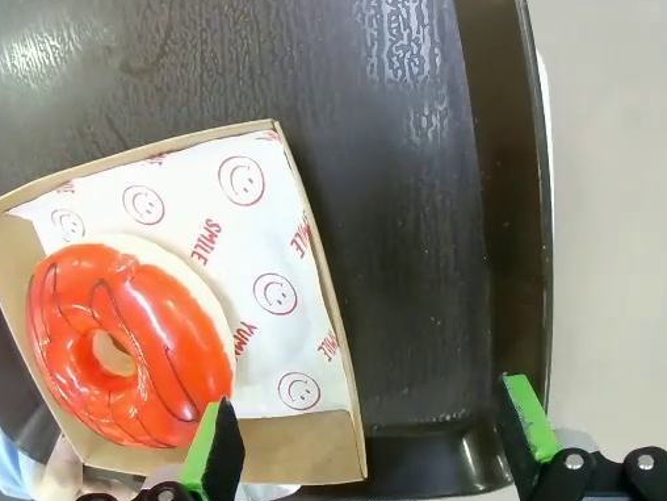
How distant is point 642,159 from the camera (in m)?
0.351

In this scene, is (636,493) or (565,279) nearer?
(636,493)

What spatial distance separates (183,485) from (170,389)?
6.8 cm

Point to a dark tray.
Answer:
[430,136]

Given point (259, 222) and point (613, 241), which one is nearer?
point (259, 222)

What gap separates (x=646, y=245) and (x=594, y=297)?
0.234 feet

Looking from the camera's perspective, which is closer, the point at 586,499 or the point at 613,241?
the point at 586,499

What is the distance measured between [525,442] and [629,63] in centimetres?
36.4

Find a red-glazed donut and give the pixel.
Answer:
[129,347]

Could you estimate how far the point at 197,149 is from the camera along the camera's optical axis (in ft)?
0.512

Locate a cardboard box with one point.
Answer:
(300, 255)

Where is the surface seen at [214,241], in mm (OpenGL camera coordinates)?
(-41, 3, -163)

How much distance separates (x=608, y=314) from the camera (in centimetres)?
40.2

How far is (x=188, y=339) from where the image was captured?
15.3cm

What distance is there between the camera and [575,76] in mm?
340

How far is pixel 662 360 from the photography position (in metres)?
0.408

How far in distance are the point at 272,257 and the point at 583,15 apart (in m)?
0.339

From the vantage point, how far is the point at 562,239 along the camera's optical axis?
1.274 feet

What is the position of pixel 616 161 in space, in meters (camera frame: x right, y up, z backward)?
(0.244, 0.078, -0.356)

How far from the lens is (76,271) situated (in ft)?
0.508
